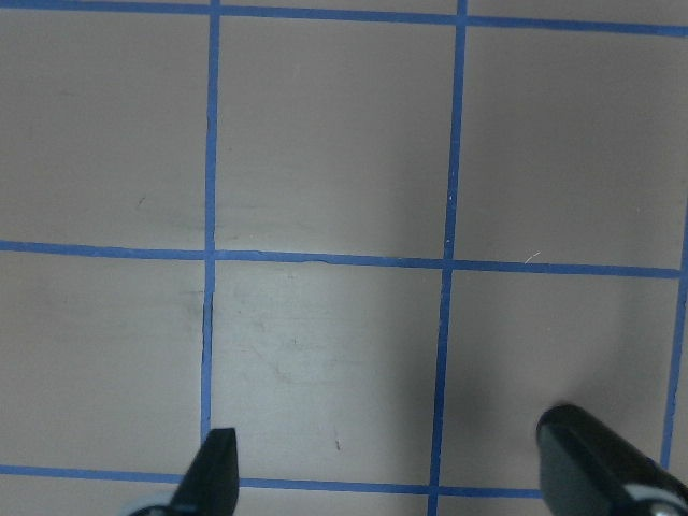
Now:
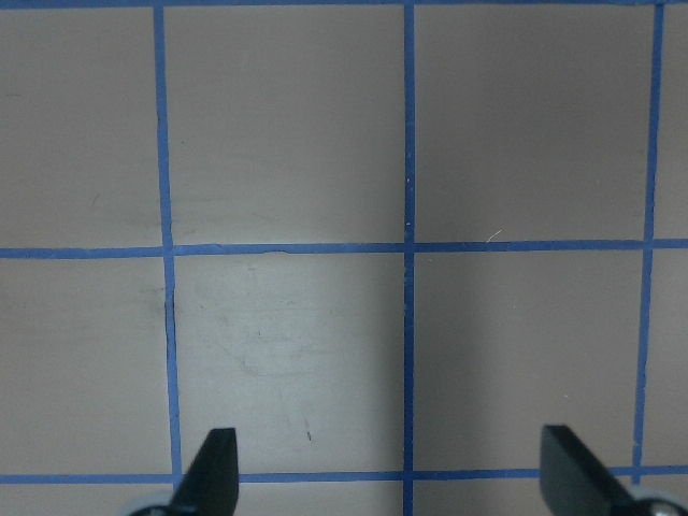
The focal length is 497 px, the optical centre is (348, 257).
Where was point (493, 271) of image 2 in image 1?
[530, 292]
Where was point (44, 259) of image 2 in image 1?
[87, 256]
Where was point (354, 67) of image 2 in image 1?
[403, 84]
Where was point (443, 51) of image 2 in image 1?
[492, 72]
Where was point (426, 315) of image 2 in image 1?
[460, 332]
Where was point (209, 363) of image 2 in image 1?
[243, 368]
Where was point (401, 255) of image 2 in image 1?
[439, 271]
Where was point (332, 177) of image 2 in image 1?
[376, 191]
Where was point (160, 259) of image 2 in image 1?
[202, 262]
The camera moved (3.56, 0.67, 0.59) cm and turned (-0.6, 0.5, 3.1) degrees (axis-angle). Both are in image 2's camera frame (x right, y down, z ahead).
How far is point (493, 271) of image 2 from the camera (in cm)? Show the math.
Match in image 1: (530, 292)
Lens distortion: small
Without the rotation = (530, 292) rotated by (0.6, -0.5, -3.1) degrees = (526, 277)
Shift in x = 526 − 493 = 33 px
Pixels from centre = 526 − 348 = 178 px
Depth = (focal length × move right − pixels from centre × move ahead) ÷ shift = (497 × 3.56 − 178 × 0.59) ÷ 33 = (1769.32 − 105.02) ÷ 33 = 1664.3 ÷ 33 = 50.4 cm
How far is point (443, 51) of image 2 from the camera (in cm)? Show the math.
Match in image 1: (492, 72)
Lens distortion: small
Without the rotation = (492, 72) rotated by (0.6, -0.5, -3.1) degrees = (478, 59)
Shift in x = 478 − 443 = 35 px
Pixels from centre = 478 − 348 = 130 px
Depth = (focal length × move right − pixels from centre × move ahead) ÷ shift = (497 × 3.56 − 130 × 0.59) ÷ 35 = (1769.32 − 76.7) ÷ 35 = 1692.62 ÷ 35 = 48.4 cm
